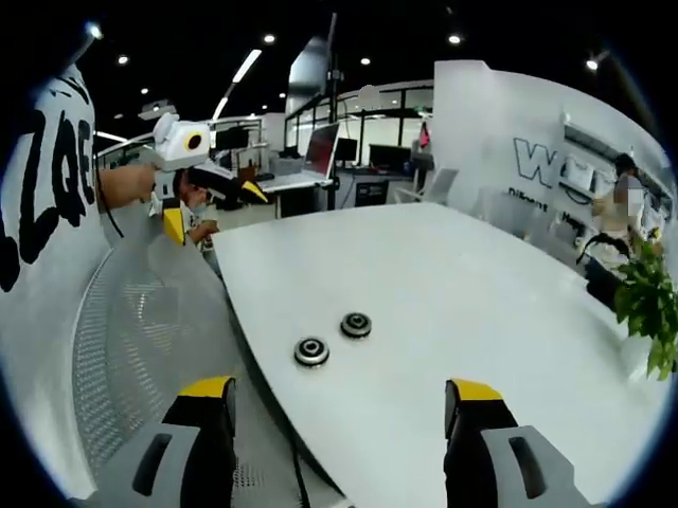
How far into the scene is the surface at (x=371, y=235), counting from the camera?
(A) 36 cm
(B) 19 cm
(C) 66 cm
(C) 66 cm
What's the range from the camera to the surface at (x=483, y=200)?
(A) 302 cm
(B) 132 cm
(C) 200 cm
(C) 200 cm
In this picture, how far from the camera is the surface at (x=285, y=333)?
(A) 59 cm
(B) 115 cm
(C) 16 cm
(D) 30 cm
(D) 30 cm
Estimate the distance that separates the surface at (x=427, y=261) and the surface at (x=488, y=207).
(A) 342 cm
(B) 208 cm
(B) 208 cm
I want to know how far the surface at (x=504, y=387) is from the camera.
(A) 84 cm
(B) 43 cm
(C) 22 cm
(C) 22 cm
Can you tell if the surface at (x=429, y=330) is more than 14 cm away from the camera?
(A) No
(B) Yes
(B) Yes
